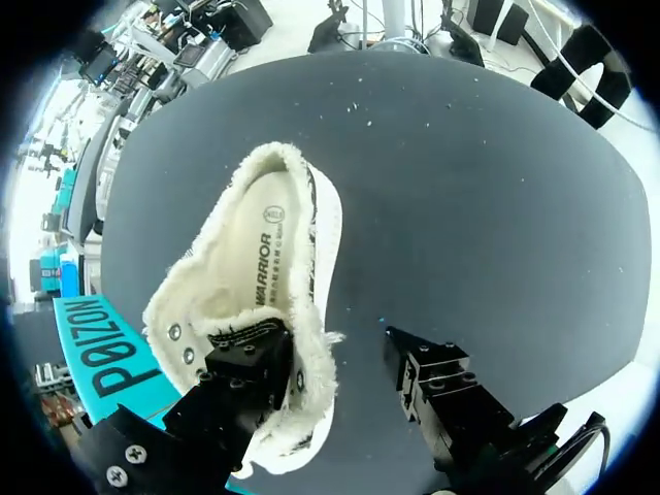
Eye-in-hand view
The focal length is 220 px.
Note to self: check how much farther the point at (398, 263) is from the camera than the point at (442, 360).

roughly 74 mm

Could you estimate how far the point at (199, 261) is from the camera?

roughly 102 mm

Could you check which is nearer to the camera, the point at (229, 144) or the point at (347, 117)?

the point at (347, 117)

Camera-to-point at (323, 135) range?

roughly 164 mm

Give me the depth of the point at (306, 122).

roughly 169 mm

